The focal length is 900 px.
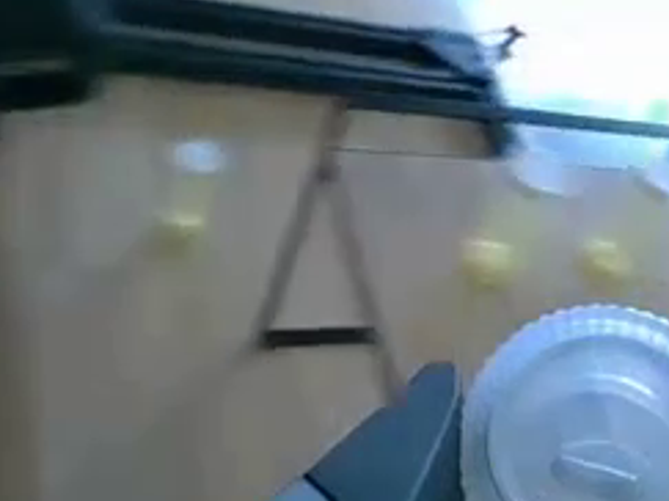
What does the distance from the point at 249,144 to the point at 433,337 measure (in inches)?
11.51

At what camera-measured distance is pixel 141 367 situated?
0.486 m

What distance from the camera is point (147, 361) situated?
0.489 meters

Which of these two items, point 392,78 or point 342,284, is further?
point 392,78

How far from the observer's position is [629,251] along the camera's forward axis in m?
0.425

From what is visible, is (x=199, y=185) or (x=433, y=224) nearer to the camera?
(x=433, y=224)

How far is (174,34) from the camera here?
2.127 feet

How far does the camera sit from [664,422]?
0.293 feet

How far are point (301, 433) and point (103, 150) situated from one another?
0.724 feet

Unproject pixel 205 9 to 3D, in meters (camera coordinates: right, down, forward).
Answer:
(-0.089, -0.173, 0.666)

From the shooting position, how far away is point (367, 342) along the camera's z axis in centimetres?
53.4

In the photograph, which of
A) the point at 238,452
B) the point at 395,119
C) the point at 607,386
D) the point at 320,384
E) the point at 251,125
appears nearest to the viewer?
the point at 607,386

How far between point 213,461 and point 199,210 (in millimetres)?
167

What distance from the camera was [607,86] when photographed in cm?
237.5

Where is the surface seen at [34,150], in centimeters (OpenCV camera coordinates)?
(-17.1, -5.9, 56.4)

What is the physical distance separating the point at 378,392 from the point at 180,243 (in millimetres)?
145

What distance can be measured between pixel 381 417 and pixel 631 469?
2.7 centimetres

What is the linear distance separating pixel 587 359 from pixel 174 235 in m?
0.471

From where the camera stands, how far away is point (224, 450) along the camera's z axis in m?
0.466

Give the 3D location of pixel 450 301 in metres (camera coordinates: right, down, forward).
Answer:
(0.049, 0.021, 0.374)

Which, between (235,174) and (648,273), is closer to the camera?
(648,273)

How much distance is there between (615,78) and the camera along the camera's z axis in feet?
7.910

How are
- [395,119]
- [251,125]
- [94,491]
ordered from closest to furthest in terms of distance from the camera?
1. [94,491]
2. [251,125]
3. [395,119]
